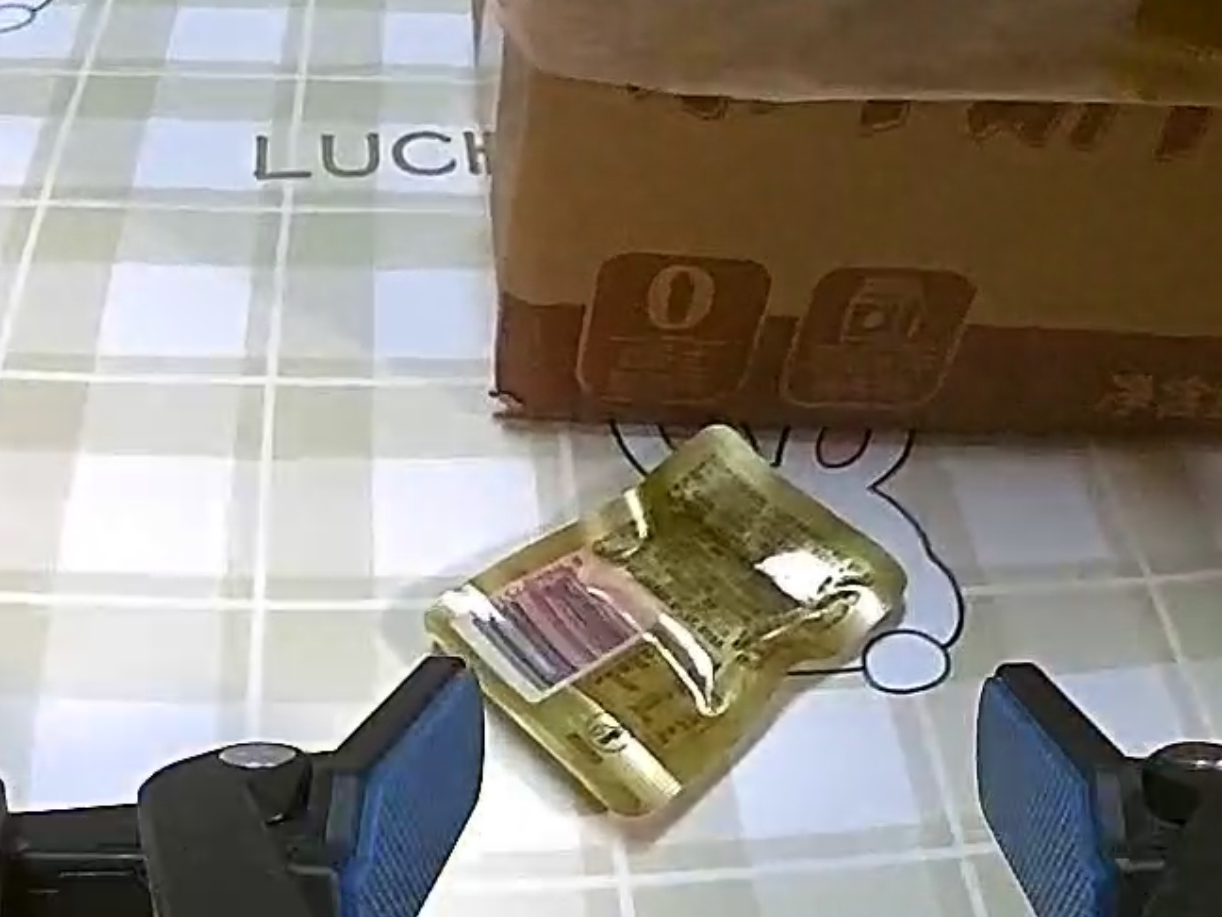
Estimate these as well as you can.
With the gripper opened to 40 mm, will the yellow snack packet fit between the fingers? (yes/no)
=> no
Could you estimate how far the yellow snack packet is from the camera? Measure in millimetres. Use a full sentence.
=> The yellow snack packet lies at roughly 249 mm from the camera.
